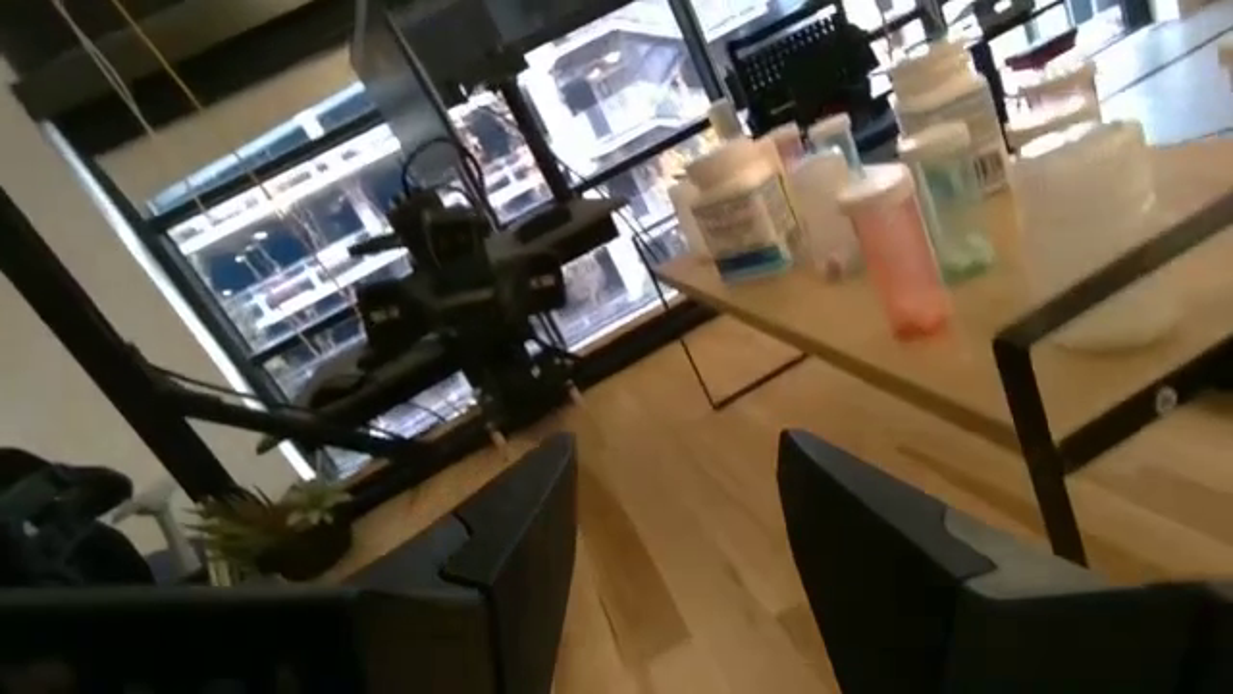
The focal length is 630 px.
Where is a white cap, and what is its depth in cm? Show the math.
Position in the image: (944, 137)
Opposite edges: (898, 151), (968, 132)
Size in the image = √((968 − 898)² + (151 − 132)²) = 73 px
Real size ≈ 2.7 cm
Distance from the camera = focal length × real size ÷ size in the image = 630 × 2.7 ÷ 73 = 23.3 cm
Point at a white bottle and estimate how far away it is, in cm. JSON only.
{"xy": [939, 85], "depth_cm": 32.1}
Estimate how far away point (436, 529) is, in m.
0.070
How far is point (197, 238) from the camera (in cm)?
316.7
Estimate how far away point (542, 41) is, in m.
3.707
